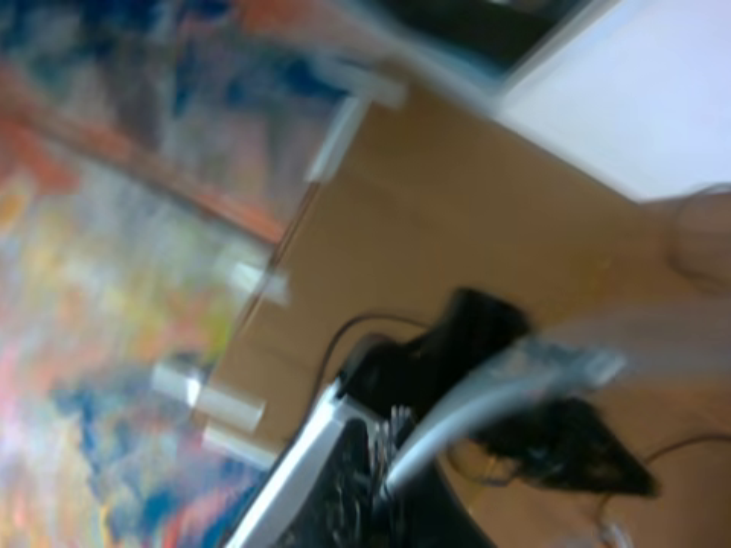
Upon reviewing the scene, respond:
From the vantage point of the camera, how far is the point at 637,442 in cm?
70.0

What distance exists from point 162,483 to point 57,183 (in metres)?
0.634

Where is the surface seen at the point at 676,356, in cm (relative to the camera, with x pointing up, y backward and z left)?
(-12.1, -71.2, -45.3)

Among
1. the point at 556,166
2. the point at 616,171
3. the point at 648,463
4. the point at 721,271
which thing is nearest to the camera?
the point at 648,463

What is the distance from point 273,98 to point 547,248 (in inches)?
25.04

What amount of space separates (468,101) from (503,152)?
0.417ft

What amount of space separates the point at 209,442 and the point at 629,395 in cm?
77.9

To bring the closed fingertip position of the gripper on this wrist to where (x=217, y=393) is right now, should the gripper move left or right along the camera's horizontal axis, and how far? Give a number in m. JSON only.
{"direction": "left", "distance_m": 0.298}

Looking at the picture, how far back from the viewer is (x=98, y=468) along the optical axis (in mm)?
988

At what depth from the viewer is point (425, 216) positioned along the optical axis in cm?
100.2

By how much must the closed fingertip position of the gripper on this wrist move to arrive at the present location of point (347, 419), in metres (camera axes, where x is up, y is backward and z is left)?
(-0.081, -0.297, 0.014)

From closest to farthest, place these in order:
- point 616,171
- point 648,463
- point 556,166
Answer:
point 648,463
point 616,171
point 556,166

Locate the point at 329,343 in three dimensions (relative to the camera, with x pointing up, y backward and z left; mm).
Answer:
(-140, -1001, 72)

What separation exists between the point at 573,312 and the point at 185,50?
0.951 metres

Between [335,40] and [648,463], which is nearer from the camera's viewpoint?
[648,463]

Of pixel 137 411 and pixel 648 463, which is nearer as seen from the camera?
pixel 648 463

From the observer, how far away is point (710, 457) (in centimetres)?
58.4

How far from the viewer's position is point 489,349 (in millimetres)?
425

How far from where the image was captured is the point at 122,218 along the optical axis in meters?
0.974

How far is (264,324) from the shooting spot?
0.992m

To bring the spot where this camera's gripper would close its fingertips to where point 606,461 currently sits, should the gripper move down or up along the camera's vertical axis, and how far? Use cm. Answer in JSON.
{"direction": "down", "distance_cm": 12.3}

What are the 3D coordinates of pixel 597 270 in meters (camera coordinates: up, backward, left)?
(0.008, -1.023, -0.483)

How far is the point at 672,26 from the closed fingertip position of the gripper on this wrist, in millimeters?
640

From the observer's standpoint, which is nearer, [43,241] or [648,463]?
[648,463]

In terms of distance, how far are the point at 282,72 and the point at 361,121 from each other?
0.608 ft

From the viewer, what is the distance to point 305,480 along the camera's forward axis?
0.393 meters

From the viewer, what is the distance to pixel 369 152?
3.261 ft
